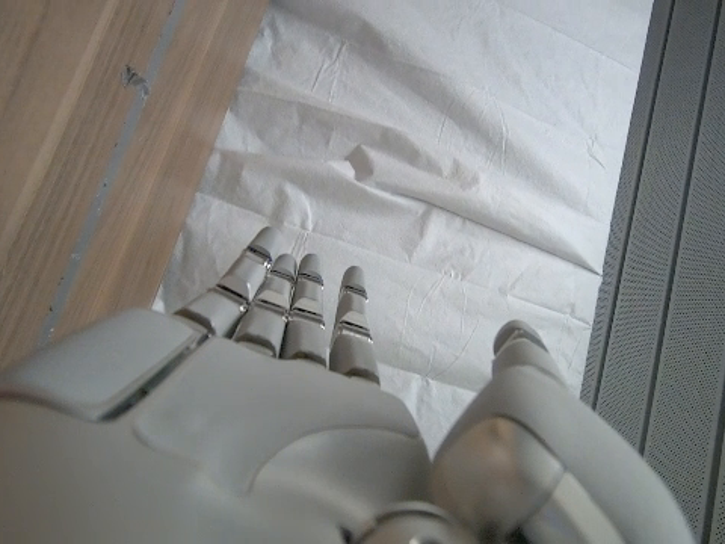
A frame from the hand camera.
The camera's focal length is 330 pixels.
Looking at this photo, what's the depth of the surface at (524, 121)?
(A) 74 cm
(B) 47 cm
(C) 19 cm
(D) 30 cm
A
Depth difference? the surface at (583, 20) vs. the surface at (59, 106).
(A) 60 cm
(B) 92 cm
A
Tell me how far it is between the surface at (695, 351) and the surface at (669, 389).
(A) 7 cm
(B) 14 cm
B
